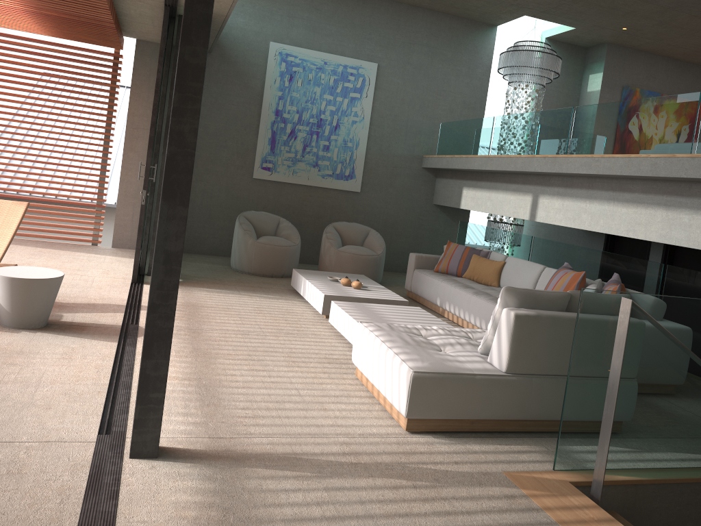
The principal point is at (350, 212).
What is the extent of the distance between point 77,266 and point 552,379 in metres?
5.51

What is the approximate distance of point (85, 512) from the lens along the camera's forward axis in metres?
2.26

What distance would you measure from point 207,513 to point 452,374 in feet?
5.18

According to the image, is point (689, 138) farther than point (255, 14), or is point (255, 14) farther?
point (255, 14)

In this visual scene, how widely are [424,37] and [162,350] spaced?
813 cm

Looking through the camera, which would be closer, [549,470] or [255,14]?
[549,470]

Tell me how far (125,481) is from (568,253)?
617cm

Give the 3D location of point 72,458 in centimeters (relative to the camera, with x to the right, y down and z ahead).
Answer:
(-123, 109, 268)

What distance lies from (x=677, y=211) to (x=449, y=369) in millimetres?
3156

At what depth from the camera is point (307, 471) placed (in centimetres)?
281

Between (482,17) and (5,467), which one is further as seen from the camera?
(482,17)

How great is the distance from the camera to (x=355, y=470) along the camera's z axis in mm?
2893

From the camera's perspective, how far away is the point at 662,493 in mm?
3286

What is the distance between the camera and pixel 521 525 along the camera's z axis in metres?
2.60

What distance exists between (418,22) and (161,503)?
28.4ft

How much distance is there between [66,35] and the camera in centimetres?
788

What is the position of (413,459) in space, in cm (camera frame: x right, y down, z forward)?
(32, 126, 310)

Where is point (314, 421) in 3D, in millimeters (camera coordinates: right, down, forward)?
(-202, 1177, 3403)

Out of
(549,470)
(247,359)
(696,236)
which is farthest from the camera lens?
(696,236)

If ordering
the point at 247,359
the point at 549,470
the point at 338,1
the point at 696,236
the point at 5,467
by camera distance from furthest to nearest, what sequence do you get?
the point at 338,1, the point at 696,236, the point at 247,359, the point at 549,470, the point at 5,467

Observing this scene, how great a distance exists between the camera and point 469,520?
8.45ft

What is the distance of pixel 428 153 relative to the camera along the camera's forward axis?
9986mm

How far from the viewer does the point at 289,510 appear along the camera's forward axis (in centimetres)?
247
